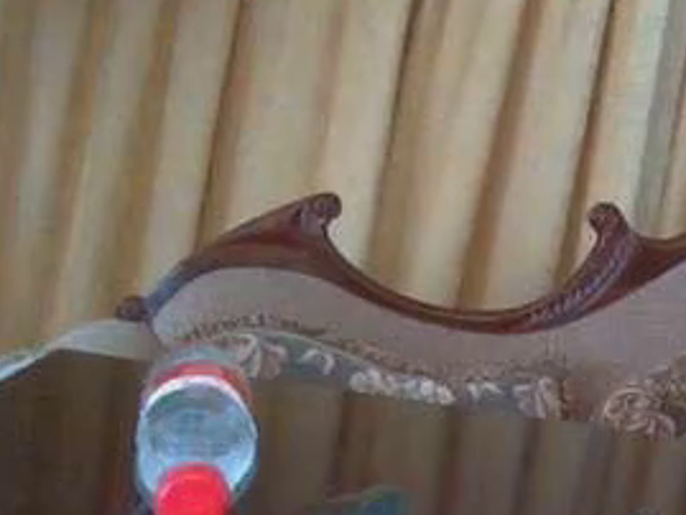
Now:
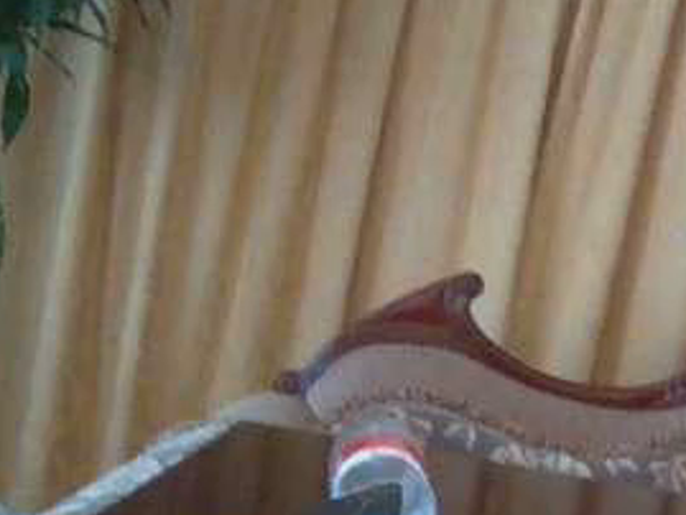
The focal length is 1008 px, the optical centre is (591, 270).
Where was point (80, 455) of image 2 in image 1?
out of view
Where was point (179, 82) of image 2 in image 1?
out of view
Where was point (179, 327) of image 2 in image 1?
[12, 251]
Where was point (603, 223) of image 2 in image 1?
[468, 143]
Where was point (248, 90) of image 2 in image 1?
out of view
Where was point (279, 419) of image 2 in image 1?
[120, 347]
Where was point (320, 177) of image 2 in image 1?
[165, 91]
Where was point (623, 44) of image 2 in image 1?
out of view
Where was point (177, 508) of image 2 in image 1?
out of view
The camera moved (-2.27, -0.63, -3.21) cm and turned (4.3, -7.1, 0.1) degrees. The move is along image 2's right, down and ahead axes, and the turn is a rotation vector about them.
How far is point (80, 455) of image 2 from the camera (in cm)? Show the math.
Same point in image 1: out of view, so can't triangulate
Depth by eye ≈ 249.5 cm
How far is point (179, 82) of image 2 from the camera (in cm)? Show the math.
Same point in image 1: out of view, so can't triangulate
Depth by eye ≈ 247.7 cm
